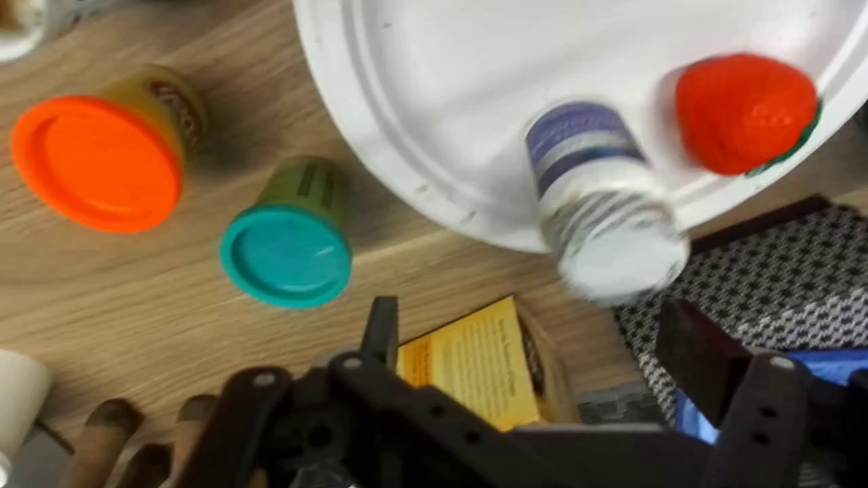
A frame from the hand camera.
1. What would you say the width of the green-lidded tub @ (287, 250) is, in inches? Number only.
1.8
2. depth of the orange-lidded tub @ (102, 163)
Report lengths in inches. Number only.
6.8
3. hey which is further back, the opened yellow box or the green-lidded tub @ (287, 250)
opened yellow box
